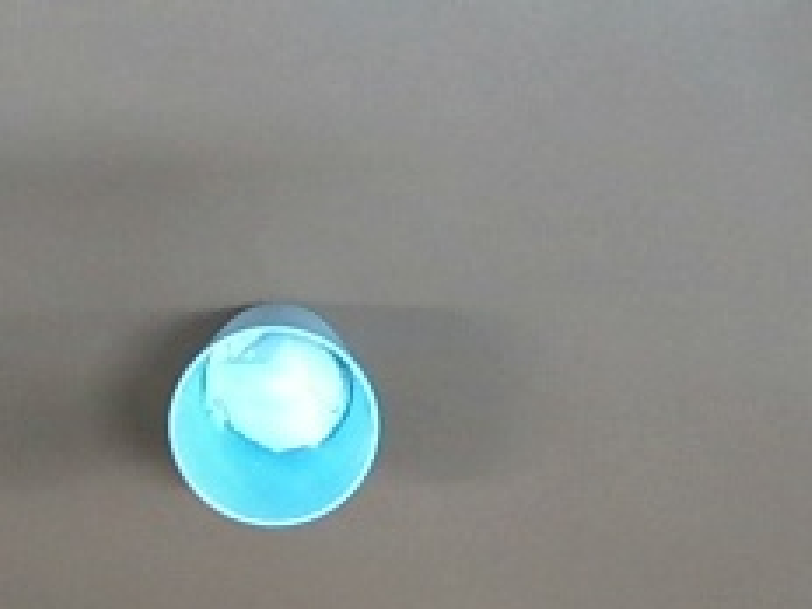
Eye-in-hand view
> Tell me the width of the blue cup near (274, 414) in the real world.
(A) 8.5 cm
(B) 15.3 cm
A
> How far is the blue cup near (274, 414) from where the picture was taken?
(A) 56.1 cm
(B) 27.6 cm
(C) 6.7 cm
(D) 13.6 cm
A
